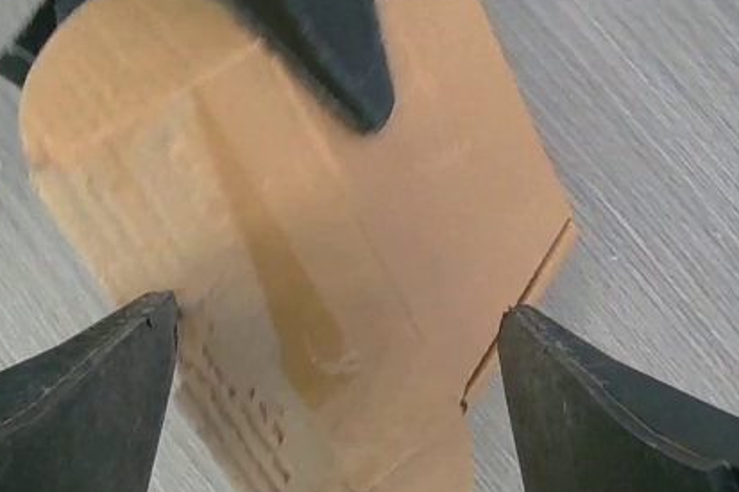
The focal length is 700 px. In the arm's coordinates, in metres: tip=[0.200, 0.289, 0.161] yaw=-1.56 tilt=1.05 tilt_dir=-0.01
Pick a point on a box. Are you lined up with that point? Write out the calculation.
Box: at (348, 267)
Going straight down, the gripper lands at: (333, 316)
Error right in the image ≈ 0.003 m
Error up in the image ≈ 0.012 m
Image right, in the arm's axes = (cos(yaw), sin(yaw)) = (cos(-1.56), sin(-1.56)) = (0.011, -1.000)
Image up, in the arm's axes = (-sin(yaw), cos(yaw)) = (1.000, 0.011)
Move = error right × image right + error up × image up = 0.003 × (0.011, -1.000) + 0.012 × (1.000, 0.011) = (0.012, -0.003) m
New position = tip + move = (0.200, 0.289) + (0.012, -0.003) = (0.212, 0.286) m
Length of the move = √(0.012² + (-0.003)²) = 0.012 m
Lined up (within 0.02 m)? 0.012 < 0.02, so yes
